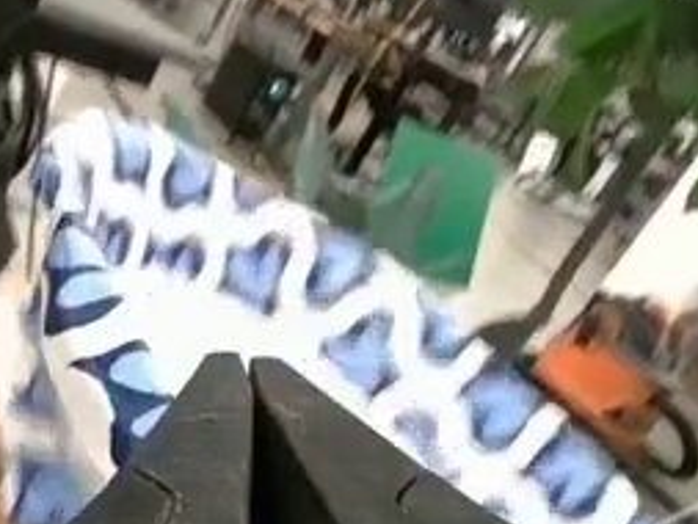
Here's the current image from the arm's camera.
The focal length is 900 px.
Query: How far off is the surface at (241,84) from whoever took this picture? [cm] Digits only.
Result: 428.0
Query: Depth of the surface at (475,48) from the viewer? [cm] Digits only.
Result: 433.3
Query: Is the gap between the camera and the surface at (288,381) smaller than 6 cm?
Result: no
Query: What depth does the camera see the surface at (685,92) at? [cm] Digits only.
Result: 40.1
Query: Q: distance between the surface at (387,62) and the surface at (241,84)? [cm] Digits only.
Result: 69.7
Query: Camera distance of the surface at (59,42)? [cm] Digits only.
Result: 74.9
